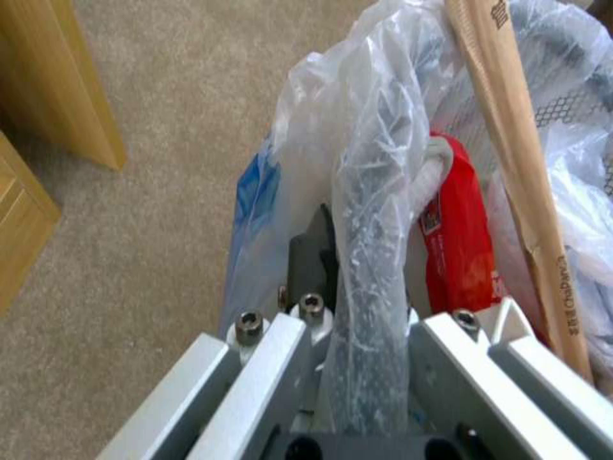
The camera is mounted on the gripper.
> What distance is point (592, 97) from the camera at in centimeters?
About 15.2 centimetres.
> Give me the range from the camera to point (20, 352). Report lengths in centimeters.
About 38.2 centimetres.
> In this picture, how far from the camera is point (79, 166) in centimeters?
About 48.7 centimetres.
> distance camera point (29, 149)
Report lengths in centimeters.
About 47.9 centimetres.
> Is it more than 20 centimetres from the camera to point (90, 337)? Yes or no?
Yes.
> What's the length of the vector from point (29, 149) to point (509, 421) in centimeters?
About 63.8 centimetres.
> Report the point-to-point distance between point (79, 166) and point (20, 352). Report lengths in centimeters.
About 21.6 centimetres.
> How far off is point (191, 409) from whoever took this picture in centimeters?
About 7.2 centimetres.
